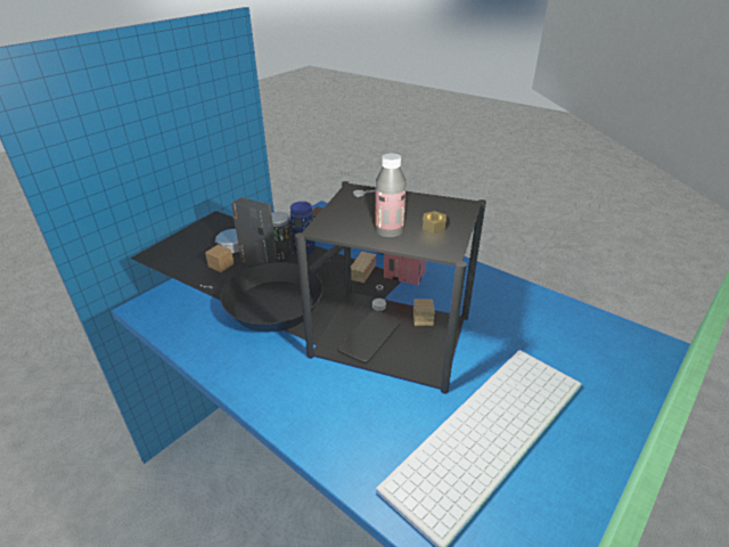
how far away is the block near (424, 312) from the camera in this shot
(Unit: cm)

108.8cm

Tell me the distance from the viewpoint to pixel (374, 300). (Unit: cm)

116.2cm

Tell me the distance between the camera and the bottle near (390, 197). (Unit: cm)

81.6cm

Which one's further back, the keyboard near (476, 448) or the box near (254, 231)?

the box

